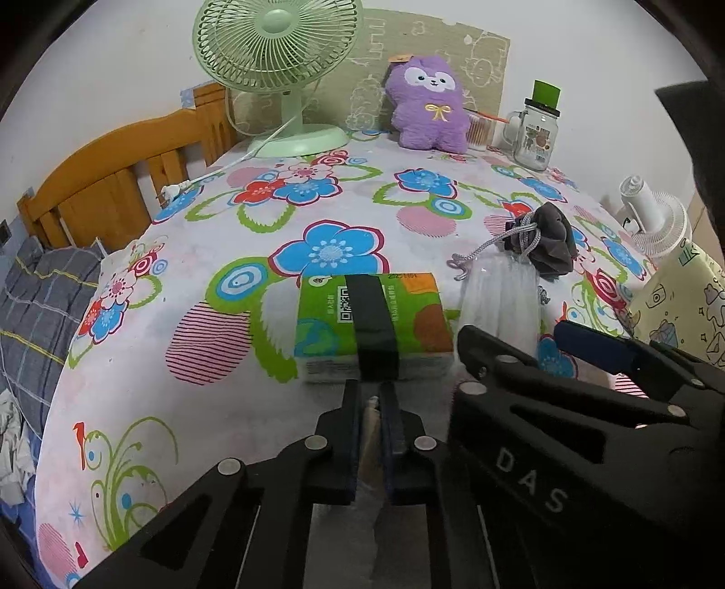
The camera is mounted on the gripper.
(1) Does the purple plush toy @ x=424, y=90 miss out on being the more distant of it and the green tissue pack @ x=361, y=325 from the lens?
Solution: no
(2) Towing the green tissue pack @ x=361, y=325 and the purple plush toy @ x=424, y=90 away from the lens together, is the green tissue pack @ x=361, y=325 the trailing one?
Solution: yes
